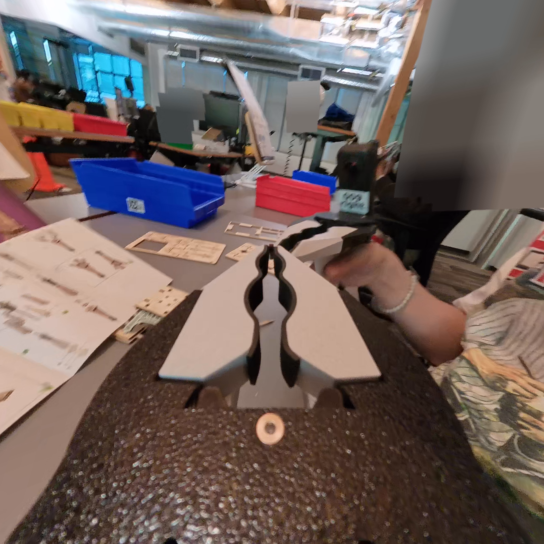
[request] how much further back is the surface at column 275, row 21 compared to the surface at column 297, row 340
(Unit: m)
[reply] 4.238
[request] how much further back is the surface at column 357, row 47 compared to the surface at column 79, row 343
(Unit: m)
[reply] 4.062
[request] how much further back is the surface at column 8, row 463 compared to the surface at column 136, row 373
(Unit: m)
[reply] 0.084
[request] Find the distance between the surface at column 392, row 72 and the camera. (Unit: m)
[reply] 4.148
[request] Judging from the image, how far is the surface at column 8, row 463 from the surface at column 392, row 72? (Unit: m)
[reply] 5.969
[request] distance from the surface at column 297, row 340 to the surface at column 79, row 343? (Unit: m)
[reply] 0.247
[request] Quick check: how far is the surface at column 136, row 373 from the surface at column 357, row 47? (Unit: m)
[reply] 6.204
